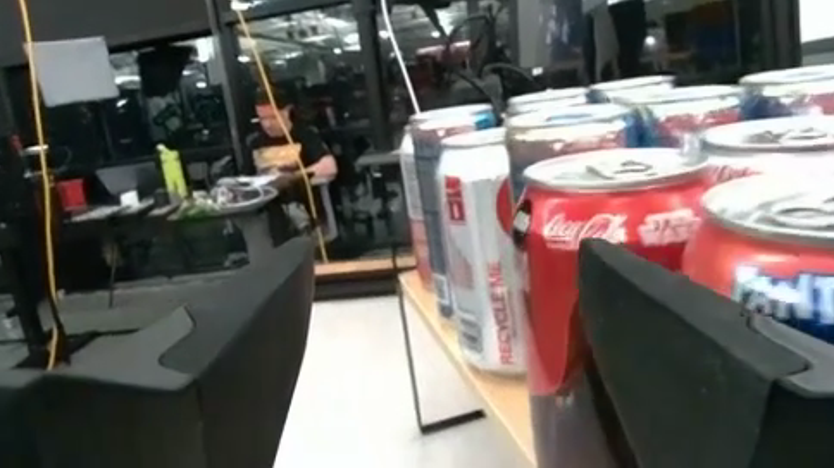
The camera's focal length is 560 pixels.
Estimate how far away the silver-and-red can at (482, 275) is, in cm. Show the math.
Actual span ≈ 12.1 cm
Edges: (470, 133), (490, 370)
Span in pixels = √((490 − 470)² + (370 − 133)²) = 238 px
Depth = focal length × actual span ÷ span in pixels = 560 × 12.1 ÷ 238 = 28.5 cm
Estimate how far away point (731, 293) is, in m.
0.098
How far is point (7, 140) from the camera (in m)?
2.223
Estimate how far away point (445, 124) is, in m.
0.329
